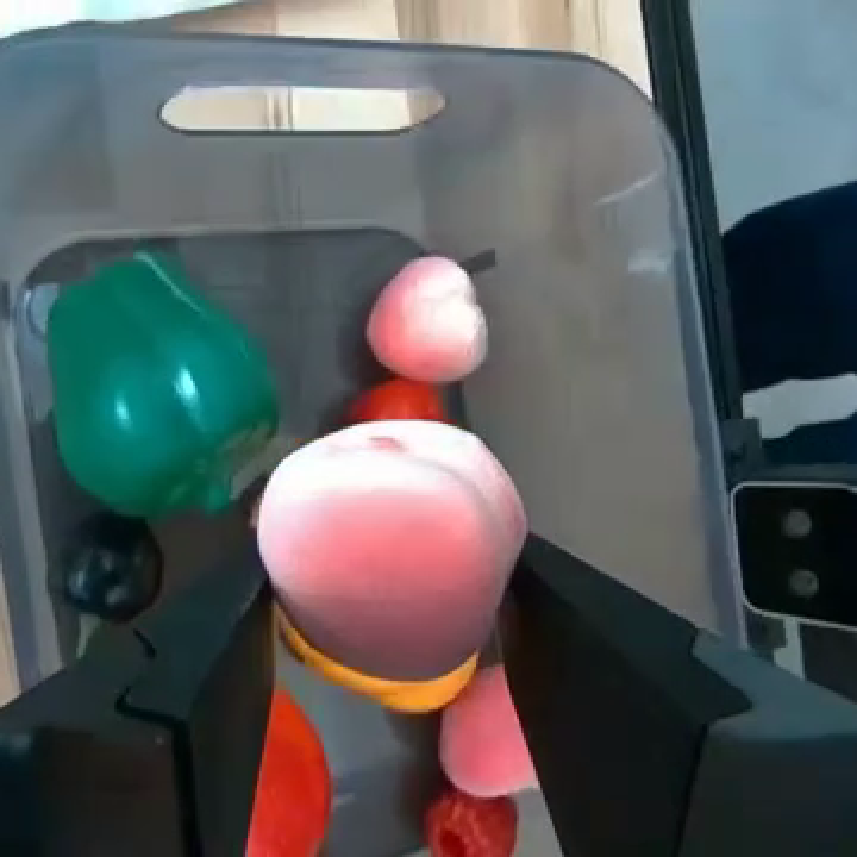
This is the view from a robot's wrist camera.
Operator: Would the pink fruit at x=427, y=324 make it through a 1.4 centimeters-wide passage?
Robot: no
